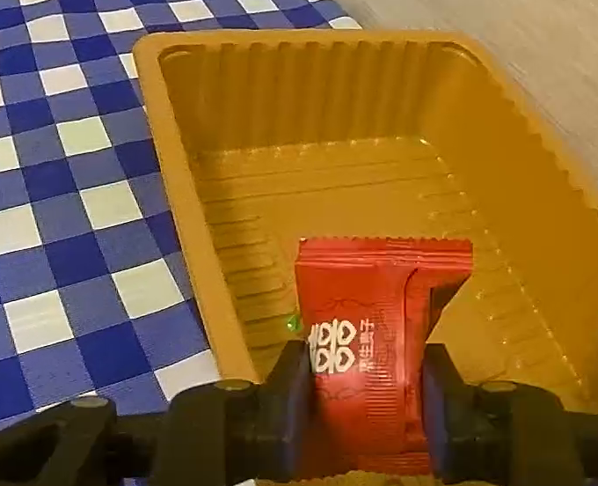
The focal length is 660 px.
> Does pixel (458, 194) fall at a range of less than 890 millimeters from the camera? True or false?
true
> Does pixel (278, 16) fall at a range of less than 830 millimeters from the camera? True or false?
true
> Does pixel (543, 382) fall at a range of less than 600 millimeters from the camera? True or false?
true
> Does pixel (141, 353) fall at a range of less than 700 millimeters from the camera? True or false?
true
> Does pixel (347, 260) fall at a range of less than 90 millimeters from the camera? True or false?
false
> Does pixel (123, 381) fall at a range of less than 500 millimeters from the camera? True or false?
true
